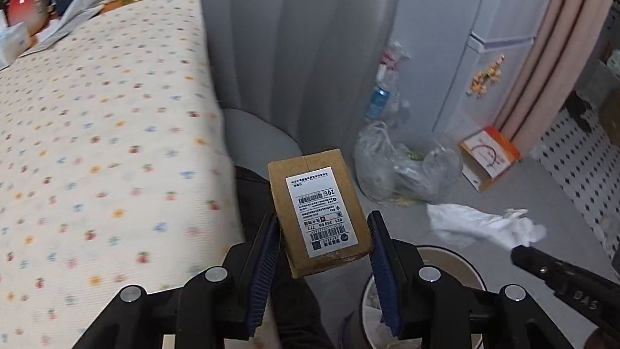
What is the Euclidean distance between the small cardboard box near <322, 220> and the white tissue near <457, 224>?
=> Approx. 190 millimetres.
What's the grasp width for the small cardboard box near <322, 220>?
=> Approx. 31 millimetres.
